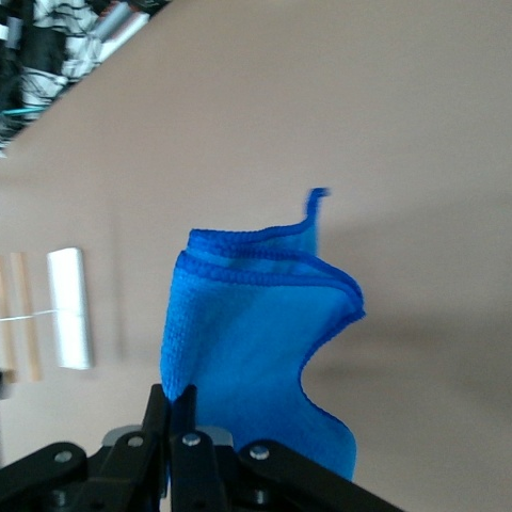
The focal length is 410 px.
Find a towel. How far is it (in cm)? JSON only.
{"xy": [256, 303], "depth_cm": 15.1}
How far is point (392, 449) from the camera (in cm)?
39.4
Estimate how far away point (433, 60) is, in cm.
35.9
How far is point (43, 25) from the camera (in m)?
0.883
